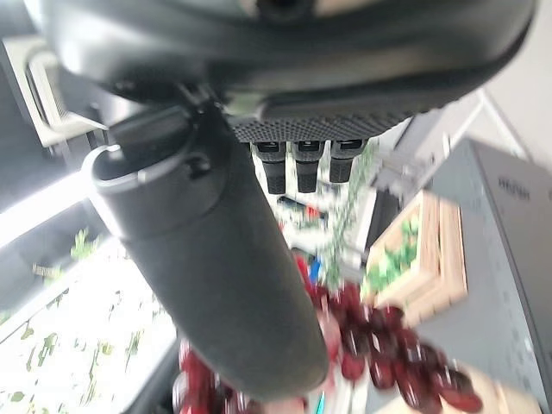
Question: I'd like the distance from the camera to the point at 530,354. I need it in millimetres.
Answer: 461 millimetres

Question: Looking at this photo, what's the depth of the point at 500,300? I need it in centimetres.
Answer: 57.5 centimetres

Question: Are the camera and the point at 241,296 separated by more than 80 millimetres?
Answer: Nope

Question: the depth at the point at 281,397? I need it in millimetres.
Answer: 87 millimetres

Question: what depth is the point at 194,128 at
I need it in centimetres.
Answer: 5.1 centimetres

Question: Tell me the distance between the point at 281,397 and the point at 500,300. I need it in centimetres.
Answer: 71.3 centimetres

